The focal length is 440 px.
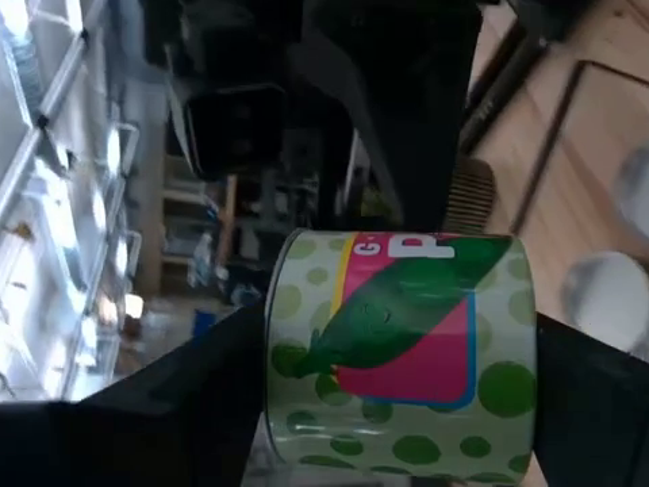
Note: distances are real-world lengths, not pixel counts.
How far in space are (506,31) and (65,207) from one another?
4.877 metres

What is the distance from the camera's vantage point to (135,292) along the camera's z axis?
4.986 m

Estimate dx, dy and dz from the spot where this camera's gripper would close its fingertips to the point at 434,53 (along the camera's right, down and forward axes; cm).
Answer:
(1.9, -8.3, 3.4)

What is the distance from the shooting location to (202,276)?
178.27 inches

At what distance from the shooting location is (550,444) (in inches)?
3.15

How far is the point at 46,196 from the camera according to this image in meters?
4.392

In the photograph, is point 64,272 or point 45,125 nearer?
point 45,125

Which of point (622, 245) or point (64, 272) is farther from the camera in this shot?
point (64, 272)

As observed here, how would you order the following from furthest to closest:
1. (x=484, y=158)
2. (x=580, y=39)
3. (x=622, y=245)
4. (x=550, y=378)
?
(x=484, y=158), (x=580, y=39), (x=622, y=245), (x=550, y=378)

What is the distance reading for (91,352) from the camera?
502.7cm

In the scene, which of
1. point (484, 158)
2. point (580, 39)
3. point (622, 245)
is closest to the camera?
point (622, 245)

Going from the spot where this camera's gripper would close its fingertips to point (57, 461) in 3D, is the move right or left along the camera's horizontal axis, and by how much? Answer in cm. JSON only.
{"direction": "left", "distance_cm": 4.0}

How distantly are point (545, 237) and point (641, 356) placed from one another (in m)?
0.288

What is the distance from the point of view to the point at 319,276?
3.81 inches

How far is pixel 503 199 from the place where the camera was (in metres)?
0.581

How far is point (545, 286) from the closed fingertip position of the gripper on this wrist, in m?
0.449

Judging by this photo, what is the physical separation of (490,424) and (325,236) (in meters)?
0.055

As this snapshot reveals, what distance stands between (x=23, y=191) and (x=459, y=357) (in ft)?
15.916

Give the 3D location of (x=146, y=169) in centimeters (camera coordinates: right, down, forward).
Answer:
(-193.3, -80.4, 492.7)

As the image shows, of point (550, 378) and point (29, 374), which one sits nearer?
point (550, 378)

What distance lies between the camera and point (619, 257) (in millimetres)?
251

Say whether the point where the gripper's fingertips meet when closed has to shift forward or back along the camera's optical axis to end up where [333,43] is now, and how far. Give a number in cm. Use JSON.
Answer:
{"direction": "forward", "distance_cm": 2.9}

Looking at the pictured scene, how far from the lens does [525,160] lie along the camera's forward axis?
1.801ft

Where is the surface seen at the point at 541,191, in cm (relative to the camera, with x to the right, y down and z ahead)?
(26.3, -6.3, 51.3)

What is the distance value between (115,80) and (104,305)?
2.436 meters

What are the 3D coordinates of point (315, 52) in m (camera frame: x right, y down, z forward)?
(-0.003, -0.062, 0.143)
